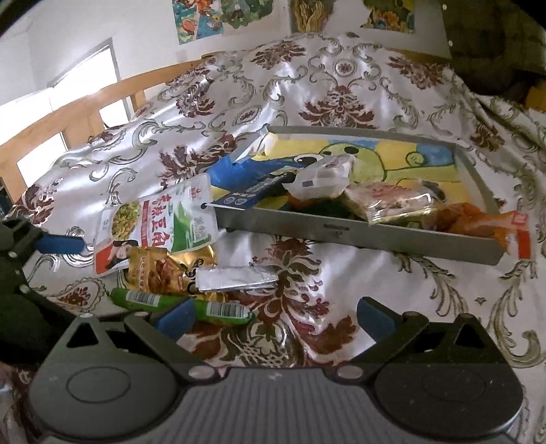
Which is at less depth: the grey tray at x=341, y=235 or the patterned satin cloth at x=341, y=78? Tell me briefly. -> Going with the grey tray.
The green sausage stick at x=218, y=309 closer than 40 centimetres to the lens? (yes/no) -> yes
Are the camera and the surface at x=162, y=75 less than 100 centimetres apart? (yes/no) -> yes
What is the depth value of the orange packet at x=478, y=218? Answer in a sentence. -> The orange packet at x=478, y=218 sits about 16.8 centimetres away.
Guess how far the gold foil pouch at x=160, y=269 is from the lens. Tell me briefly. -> 22.2 centimetres, roughly.
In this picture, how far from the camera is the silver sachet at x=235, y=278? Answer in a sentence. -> The depth is 21.5 centimetres.
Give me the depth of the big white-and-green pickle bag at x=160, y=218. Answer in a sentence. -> It's 24.7 centimetres away.
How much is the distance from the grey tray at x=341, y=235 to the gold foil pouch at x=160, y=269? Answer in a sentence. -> It's about 17.3 centimetres.
